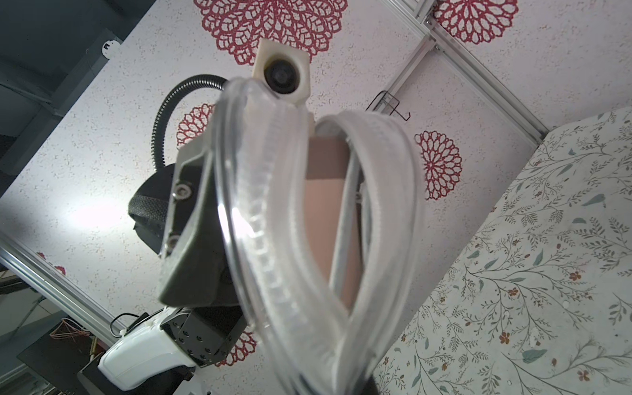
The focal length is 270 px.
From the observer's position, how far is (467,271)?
0.542 meters

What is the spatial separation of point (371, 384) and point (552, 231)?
0.525m

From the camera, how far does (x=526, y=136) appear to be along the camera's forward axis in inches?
26.70

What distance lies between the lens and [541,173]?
1.755 feet

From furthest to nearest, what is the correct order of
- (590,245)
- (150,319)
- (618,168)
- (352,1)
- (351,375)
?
1. (352,1)
2. (618,168)
3. (590,245)
4. (150,319)
5. (351,375)

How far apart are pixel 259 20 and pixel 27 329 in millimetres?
1030

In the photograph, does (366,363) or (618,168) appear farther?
(618,168)

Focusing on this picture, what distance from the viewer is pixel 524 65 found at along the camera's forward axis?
56.8 cm

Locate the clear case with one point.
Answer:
[280, 257]

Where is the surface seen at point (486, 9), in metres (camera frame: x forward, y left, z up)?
(0.539, -0.360, 0.368)

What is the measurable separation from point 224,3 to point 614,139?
34.08 inches

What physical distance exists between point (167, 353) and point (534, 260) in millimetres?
541

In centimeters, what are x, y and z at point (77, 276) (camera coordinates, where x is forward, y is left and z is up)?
(68.9, 57.7, -18.2)

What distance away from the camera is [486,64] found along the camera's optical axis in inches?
25.23

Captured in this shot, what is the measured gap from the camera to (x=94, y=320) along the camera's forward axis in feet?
2.191

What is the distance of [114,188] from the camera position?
68.9 centimetres

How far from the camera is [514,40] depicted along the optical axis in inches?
21.40

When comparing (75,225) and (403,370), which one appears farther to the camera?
(75,225)

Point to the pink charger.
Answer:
(325,217)
